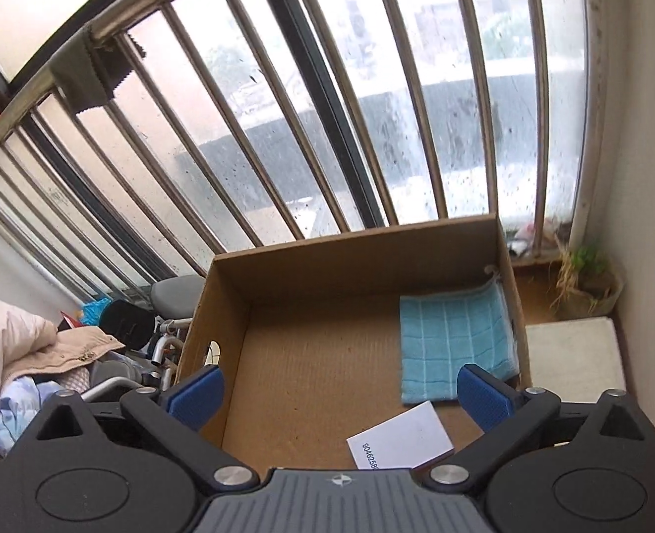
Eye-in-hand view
1. Estimate the distance that separates the printed number at (370, 454) and the white block at (575, 358).
(A) 25.1cm
(B) 45.3cm
A
2. Could you estimate how far the folded teal checked cloth at (454, 343) is from the camera?
(A) 64.7cm
(B) 175.6cm
(C) 106.6cm
(D) 39.3cm
D
3. How much distance separates the camera from the potted plant at (588, 284)?
(A) 486.5cm
(B) 260.1cm
(C) 74.3cm
(D) 139.0cm
C
4. Can you tell me which is farther away, the printed number at (370, 454) or the open cardboard box at (345, 249)?
(A) the printed number
(B) the open cardboard box
B
5. If I'm looking through this camera, how far away is the white block at (575, 358)?
(A) 33.6cm
(B) 68.1cm
A
